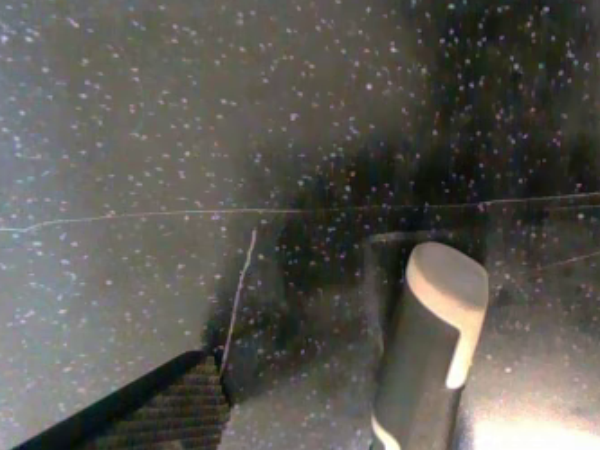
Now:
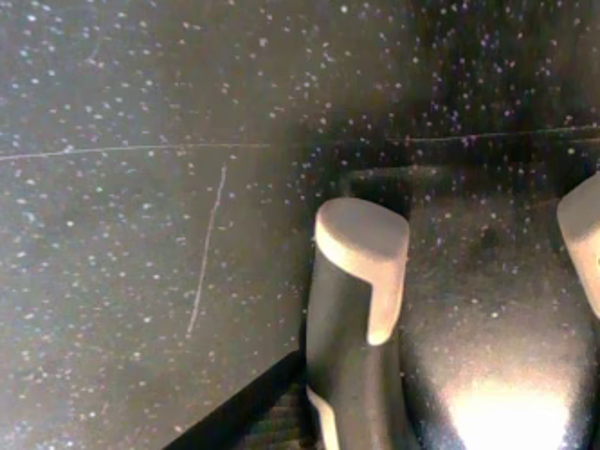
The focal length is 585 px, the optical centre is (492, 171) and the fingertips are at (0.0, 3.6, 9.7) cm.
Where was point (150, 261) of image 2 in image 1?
[182, 318]
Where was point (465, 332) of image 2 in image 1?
[481, 386]
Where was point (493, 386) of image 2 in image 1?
[505, 438]
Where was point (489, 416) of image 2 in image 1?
out of view
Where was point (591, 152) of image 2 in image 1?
out of view
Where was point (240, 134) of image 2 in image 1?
[270, 200]
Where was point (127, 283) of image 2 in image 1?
[159, 339]
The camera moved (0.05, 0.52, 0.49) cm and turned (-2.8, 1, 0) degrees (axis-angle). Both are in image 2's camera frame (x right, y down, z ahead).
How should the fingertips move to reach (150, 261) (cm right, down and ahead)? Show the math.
Same point in image 1: (182, 318)
Lens distortion: small
With the camera's turn undone = (182, 318) rotated by (2.8, -1, 0) degrees = (172, 289)
Shift in y = 289 - 261 = 28 px
Pixels from centre = 289 - 171 = 118 px
Depth = (focal length × move down - pixels from centre × move ahead) / shift = (585 × 0.52 - 118 × 0.49) / 28 = (304.2 - 57.82) / 28 = 246.38 / 28 = 8.8 cm
Right of the camera = (x - centre x) × depth / focal length = (150 - 492) × 8.8 / 585 = -5.1 cm
Down from the camera = (y - centre y) × depth / focal length = (261 - 171) × 8.8 / 585 = 1.4 cm
From the fingertips = (right, down, depth) - fingertips = (-5.1, 1.4, 8.8) - (0.0, 3.6, 9.7) = (-5.1, -2.2, -0.9) cm
Would closing now pinch that exact spot? no
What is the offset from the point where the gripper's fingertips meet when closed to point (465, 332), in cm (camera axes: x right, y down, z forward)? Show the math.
Same point in image 1: (481, 386)
Lens distortion: small, but the shift is too small to rely on once the turn is undone
Estimated depth ≈ 9.0 cm
Right of the camera = (x - centre x) × depth / focal length = (465 - 492) × 9.0 / 585 = -0.4 cm
Down from the camera = (y - centre y) × depth / focal length = (332 - 171) × 9.0 / 585 = 2.5 cm
From the fingertips = (right, down, depth) - fingertips = (-0.4, 2.5, 9.0) - (0.0, 3.6, 9.7) = (-0.4, -1.1, -0.7) cm
Would closing now pinch that exact spot? maybe
